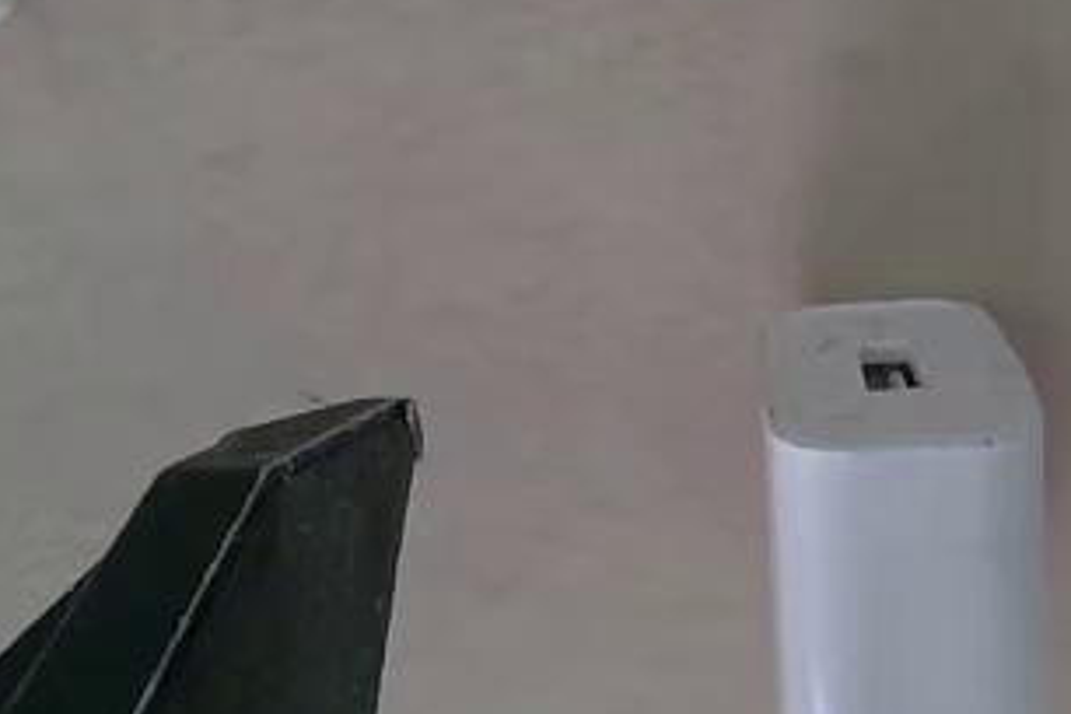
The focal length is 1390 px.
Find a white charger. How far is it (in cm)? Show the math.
Position in the image: (904, 407)
Edge pixels: (779, 627), (1045, 617)
Size in pixels = sqrt((1045 - 779)**2 + (627 - 617)**2) = 266 px
True size ~ 2.3 cm
Distance from the camera = focal length * true size / size in pixels = 1390 * 2.3 / 266 = 12.0 cm
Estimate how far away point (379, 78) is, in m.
0.133
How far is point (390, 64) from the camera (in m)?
0.133
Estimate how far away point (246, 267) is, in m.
0.138
